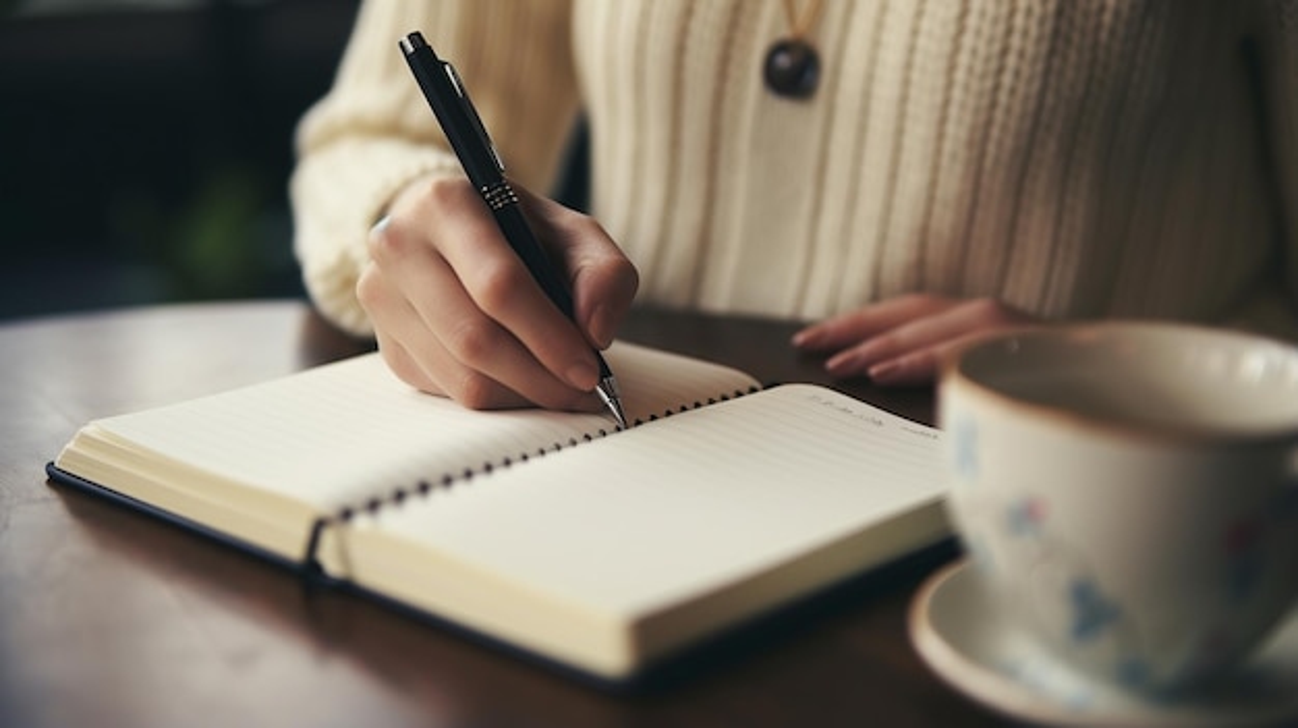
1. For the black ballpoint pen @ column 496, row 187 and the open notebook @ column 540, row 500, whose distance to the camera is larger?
black ballpoint pen
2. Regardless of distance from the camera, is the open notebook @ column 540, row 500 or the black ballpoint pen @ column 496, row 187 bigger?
open notebook
